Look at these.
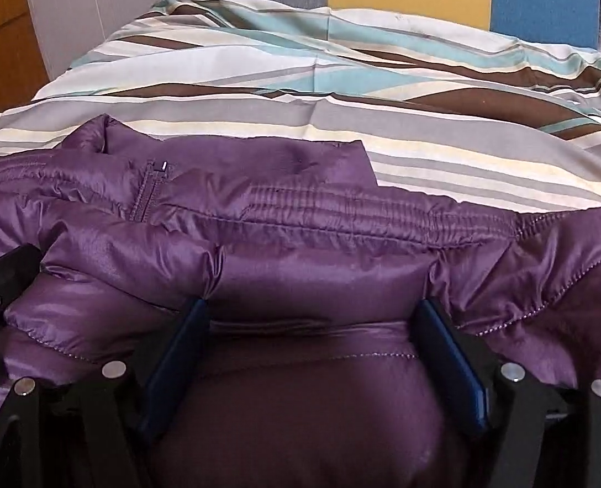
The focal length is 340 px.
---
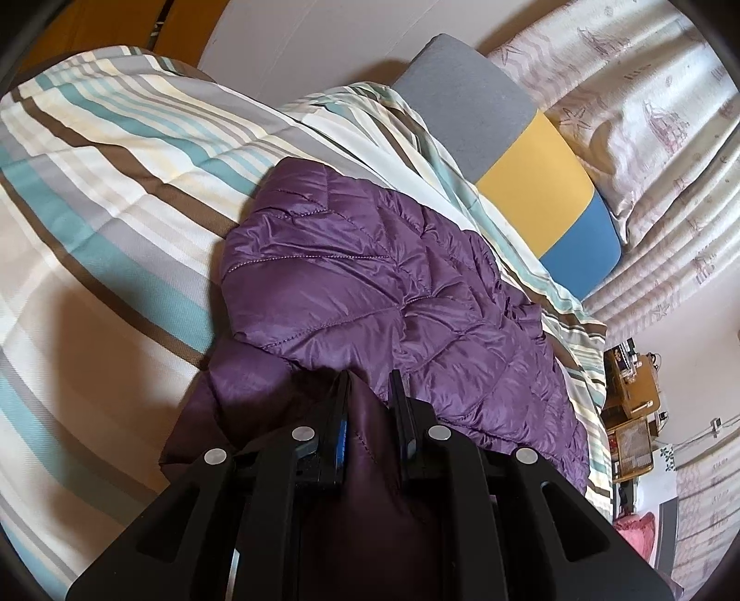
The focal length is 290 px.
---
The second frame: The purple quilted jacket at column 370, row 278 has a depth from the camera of 18.8 cm.
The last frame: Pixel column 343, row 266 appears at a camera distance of 17.6 cm.
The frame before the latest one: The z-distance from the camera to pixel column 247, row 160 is 17.0 cm.
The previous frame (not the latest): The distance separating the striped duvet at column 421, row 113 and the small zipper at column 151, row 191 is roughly 20.3 cm.
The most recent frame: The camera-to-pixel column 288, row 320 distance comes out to 13.3 cm.
